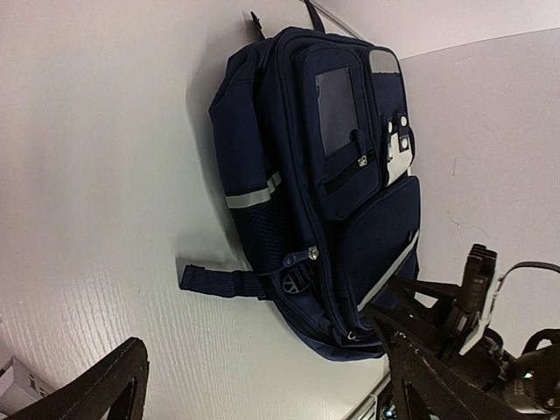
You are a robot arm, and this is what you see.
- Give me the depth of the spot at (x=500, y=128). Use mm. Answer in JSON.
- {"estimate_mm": 539}
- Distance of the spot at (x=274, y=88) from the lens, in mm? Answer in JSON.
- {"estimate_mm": 226}
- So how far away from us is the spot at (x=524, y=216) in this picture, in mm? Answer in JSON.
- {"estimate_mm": 514}
